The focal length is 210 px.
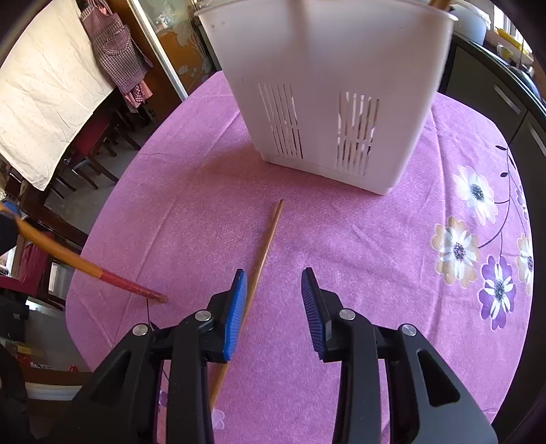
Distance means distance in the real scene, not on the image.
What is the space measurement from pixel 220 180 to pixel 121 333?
0.661ft

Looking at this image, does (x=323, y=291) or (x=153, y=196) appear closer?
(x=323, y=291)

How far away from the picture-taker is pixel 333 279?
0.149 metres

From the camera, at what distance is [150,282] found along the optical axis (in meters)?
0.179

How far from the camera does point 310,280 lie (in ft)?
0.344

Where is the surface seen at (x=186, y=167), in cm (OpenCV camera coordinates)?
(-10.2, -7.1, 23.4)

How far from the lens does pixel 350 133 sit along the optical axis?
0.405 ft

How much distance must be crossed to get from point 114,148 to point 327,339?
104.82 inches

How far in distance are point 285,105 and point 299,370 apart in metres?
0.186

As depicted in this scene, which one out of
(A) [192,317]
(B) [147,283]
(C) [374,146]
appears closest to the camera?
(A) [192,317]

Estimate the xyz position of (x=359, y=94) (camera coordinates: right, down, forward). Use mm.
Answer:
(49, -72, 92)

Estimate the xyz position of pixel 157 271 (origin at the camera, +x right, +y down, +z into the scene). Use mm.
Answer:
(-113, 46, 183)

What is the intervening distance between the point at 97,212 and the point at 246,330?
194.6 cm

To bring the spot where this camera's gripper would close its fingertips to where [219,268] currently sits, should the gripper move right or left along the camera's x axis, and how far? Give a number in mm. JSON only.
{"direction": "left", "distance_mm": 45}

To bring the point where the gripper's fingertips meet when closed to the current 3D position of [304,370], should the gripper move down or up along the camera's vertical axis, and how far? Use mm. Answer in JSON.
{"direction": "down", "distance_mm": 68}

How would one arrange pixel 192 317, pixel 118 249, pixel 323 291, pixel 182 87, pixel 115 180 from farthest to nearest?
pixel 115 180 → pixel 182 87 → pixel 118 249 → pixel 323 291 → pixel 192 317

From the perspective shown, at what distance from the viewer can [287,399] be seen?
0.116 meters

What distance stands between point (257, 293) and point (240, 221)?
0.065m

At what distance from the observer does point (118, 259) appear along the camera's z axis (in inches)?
7.90

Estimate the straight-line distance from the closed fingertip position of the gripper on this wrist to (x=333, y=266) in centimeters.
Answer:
5.3

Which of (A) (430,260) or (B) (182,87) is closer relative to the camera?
(A) (430,260)

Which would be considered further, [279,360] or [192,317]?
[279,360]

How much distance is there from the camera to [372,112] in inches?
3.90

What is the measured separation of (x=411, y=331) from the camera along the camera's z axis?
0.203ft

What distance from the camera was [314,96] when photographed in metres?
0.109

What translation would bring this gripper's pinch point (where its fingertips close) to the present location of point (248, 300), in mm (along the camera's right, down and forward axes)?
(-18, 21, 25)

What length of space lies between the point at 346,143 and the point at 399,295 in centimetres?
11.9
